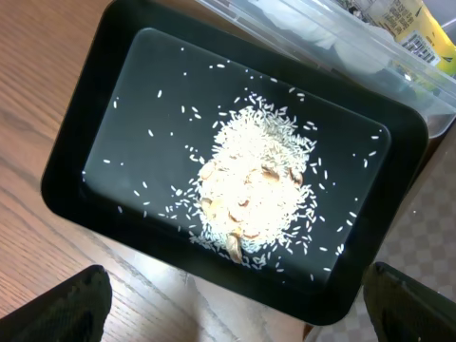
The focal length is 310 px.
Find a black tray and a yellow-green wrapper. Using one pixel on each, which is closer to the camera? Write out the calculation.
Black tray: at (70, 180), depth ≈ 27.7 cm
Yellow-green wrapper: at (422, 34), depth ≈ 23.7 cm
Compare the depths: 23.7 < 27.7
Closer: yellow-green wrapper
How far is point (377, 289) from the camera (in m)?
0.088
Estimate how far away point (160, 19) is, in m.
0.260
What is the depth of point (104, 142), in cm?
28.5
